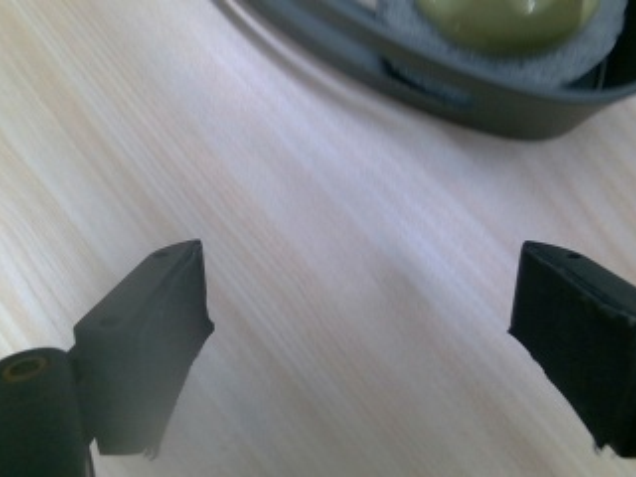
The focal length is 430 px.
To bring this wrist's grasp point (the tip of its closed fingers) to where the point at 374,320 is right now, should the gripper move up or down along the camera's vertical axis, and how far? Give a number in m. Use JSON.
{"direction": "down", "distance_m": 0.024}

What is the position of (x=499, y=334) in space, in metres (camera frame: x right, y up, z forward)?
(0.067, -0.035, 0.158)

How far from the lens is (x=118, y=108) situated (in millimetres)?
164

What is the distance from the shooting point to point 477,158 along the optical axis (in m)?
0.16

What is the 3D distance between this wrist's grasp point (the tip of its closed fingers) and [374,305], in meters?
0.05

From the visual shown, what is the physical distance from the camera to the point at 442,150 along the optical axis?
0.528ft

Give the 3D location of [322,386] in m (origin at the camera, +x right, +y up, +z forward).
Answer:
(0.002, -0.054, 0.158)

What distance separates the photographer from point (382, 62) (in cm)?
14.7

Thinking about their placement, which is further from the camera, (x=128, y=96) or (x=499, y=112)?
(x=128, y=96)

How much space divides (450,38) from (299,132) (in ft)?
0.20

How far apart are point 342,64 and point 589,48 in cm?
7.9

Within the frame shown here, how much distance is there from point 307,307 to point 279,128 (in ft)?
0.22

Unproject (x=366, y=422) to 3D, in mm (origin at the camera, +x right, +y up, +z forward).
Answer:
(18, -67, 157)

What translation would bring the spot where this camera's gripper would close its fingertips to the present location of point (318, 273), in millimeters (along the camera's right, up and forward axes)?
(-9, -6, 48)

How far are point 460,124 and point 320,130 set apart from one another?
0.169 feet

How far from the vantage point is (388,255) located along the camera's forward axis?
16.0 cm

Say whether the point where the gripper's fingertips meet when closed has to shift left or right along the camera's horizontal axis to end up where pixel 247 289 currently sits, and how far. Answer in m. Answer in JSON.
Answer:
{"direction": "left", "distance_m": 0.036}

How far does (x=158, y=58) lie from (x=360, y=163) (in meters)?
0.09

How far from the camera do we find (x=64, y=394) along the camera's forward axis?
0.06m

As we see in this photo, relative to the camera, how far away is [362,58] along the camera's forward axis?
0.15 m

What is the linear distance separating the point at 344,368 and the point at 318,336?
0.01 m

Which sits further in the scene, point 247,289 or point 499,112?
point 247,289

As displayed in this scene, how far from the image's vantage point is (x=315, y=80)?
0.535 feet

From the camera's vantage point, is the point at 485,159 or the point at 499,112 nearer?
the point at 499,112

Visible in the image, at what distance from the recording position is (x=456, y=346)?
158mm
